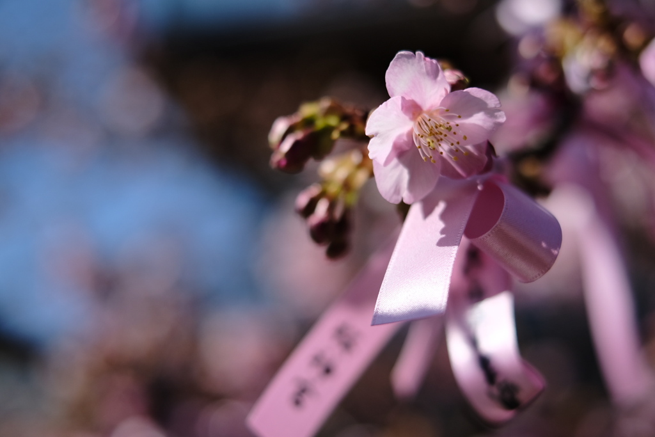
Straight-line distance, the ribbon loop @ column 426, row 254 to the pink cherry blossom @ column 428, row 129: 2.9 cm.
Straight-line distance, the curled ribbon end @ column 515, row 230 to the ribbon tail @ column 489, row 345: 3.0 cm.
Straight-line distance, pixel column 384, row 157 to pixel column 384, row 175: 0.5 cm.
Straight-line distance, pixel column 499, row 331 to pixel column 318, row 363: 5.0 cm.
From the viewpoint of this photo, the ribbon loop @ column 426, row 254 is 15.0 cm away.
Seen from the camera, pixel column 384, row 157 lies at a depth of 14.4 cm.
The camera sees the ribbon tail @ column 489, row 345 at a depth of 15.8 cm.
